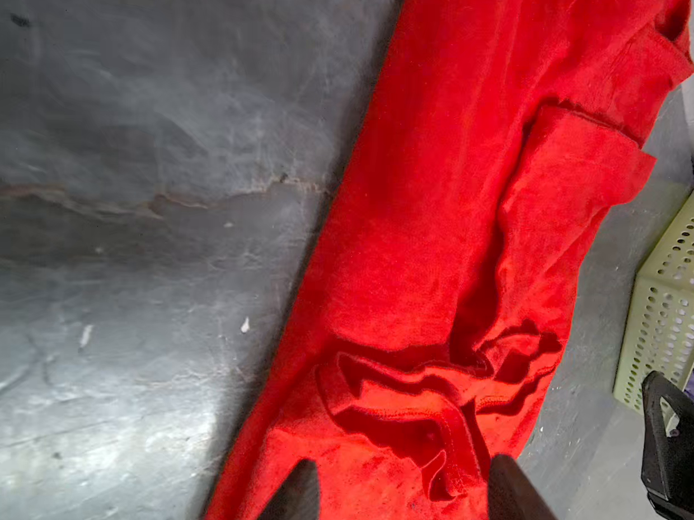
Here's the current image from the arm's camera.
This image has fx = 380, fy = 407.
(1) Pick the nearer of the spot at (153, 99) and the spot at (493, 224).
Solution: the spot at (153, 99)
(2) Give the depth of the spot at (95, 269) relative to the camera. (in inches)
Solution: 4.0 inches
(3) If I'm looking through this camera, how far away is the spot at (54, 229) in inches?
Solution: 3.7 inches
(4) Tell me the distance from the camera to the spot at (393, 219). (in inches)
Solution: 5.0 inches
